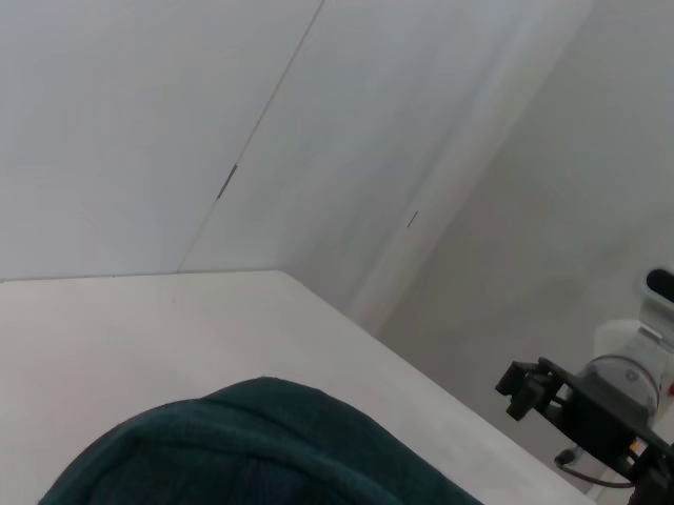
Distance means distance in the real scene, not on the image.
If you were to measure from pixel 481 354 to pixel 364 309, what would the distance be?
405 mm

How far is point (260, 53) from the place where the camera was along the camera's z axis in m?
0.63

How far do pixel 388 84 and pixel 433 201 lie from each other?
595 millimetres

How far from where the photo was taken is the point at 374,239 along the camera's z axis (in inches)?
49.81

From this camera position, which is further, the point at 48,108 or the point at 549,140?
the point at 549,140

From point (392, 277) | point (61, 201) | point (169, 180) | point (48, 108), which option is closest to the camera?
point (48, 108)

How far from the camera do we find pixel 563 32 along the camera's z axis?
4.974 ft

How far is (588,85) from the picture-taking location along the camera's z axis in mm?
1626

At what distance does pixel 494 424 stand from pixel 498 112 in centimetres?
83.6

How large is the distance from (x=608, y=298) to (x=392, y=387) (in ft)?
3.37

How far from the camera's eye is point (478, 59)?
1.14 meters

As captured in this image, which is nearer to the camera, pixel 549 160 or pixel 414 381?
pixel 414 381

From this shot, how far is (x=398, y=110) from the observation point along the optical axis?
98.4 cm

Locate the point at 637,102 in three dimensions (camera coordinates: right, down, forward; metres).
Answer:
(0.754, -0.376, 1.590)

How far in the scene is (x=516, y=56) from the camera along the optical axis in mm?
1317

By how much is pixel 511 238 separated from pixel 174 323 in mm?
1244

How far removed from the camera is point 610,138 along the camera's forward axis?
63.56 inches

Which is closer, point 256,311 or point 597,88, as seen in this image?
point 256,311

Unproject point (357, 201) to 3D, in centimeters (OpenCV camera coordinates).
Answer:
(4.6, -9.0, 106.8)

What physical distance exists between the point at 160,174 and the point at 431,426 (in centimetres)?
43.6

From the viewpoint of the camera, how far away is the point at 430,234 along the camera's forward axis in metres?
1.63

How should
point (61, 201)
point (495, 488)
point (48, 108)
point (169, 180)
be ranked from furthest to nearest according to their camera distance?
1. point (495, 488)
2. point (169, 180)
3. point (61, 201)
4. point (48, 108)

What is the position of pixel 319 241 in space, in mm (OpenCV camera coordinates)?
(-17, -23, 1038)
